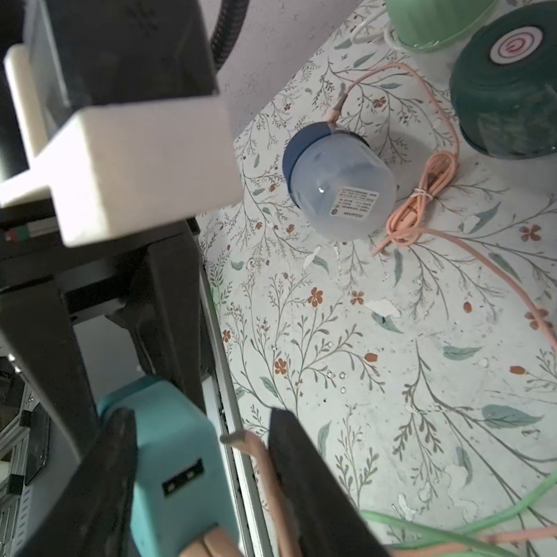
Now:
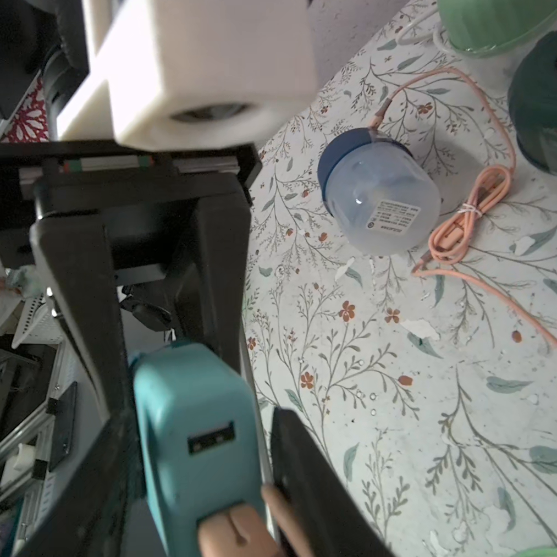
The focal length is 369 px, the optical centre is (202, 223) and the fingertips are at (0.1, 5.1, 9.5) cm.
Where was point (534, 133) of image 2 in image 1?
[473, 119]
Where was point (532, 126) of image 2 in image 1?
[471, 112]
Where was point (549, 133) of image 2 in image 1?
[485, 118]
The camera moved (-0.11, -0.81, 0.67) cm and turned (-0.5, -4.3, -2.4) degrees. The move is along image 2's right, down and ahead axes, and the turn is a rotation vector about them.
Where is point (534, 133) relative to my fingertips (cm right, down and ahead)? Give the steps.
In image 1: (473, 119)
Lens distortion: small, but non-square pixels can throw off triangulation
Depth: about 23.1 cm
Right of the camera: about 20.9 cm
Down from the camera: about -5.2 cm
From the fingertips = (right, down, depth) - fingertips = (20.9, -5.2, 23.1) - (0.1, 5.1, 9.5) = (20.8, -10.3, 13.6) cm
Would the fingertips close on that exact spot? no
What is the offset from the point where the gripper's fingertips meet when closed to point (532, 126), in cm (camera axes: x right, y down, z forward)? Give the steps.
In image 1: (471, 112)
Lens distortion: small, but non-square pixels can throw off triangulation
Depth: about 22.9 cm
Right of the camera: about 20.6 cm
Down from the camera: about -5.6 cm
From the fingertips = (right, down, depth) - fingertips = (20.6, -5.6, 22.9) - (0.1, 5.1, 9.5) = (20.5, -10.7, 13.4) cm
Would the fingertips close on that exact spot? no
